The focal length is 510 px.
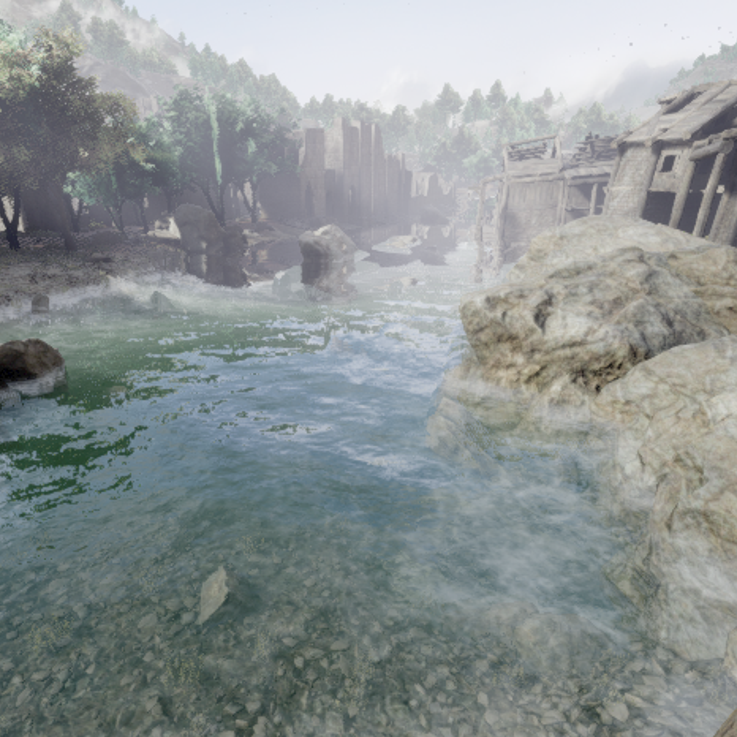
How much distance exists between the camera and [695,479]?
7.16 metres

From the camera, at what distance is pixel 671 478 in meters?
7.37

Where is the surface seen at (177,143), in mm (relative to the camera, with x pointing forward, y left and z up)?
(43950, 16651, 19350)

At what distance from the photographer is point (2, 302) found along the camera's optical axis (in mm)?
19105

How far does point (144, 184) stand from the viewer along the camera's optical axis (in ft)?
115

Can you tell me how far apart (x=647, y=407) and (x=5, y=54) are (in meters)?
31.2

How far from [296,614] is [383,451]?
5652mm

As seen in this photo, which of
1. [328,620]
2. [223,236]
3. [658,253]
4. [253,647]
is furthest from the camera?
[223,236]

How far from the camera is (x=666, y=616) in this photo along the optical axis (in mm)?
6121

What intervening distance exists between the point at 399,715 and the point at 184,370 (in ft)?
42.9

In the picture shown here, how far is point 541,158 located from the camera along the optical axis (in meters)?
56.4

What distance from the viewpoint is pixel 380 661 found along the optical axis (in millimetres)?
5531

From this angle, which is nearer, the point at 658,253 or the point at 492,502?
the point at 492,502

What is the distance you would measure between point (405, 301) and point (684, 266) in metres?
16.0

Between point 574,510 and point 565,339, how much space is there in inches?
135

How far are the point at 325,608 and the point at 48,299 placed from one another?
18675 mm

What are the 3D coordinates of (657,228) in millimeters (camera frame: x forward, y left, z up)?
(21633, -11324, 5449)

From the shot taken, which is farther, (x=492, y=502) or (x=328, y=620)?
(x=492, y=502)

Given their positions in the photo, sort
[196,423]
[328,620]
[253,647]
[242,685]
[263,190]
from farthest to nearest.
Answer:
[263,190] > [196,423] > [328,620] > [253,647] > [242,685]

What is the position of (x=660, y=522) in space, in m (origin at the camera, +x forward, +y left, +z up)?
(6.85, -3.78, -2.04)

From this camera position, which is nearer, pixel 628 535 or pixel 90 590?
pixel 90 590

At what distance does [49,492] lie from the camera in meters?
8.86

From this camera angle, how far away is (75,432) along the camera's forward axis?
1148cm
